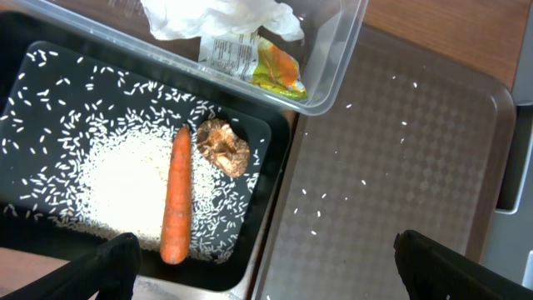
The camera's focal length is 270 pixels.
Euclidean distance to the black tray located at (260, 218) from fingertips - 8 in
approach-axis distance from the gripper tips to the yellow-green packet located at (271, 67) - 8 in
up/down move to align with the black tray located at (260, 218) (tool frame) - down by 5 in
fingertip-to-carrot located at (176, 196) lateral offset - left by 4 in
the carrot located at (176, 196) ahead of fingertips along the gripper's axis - 6 in
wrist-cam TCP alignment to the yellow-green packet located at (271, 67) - right by 0 in, up by 1 in
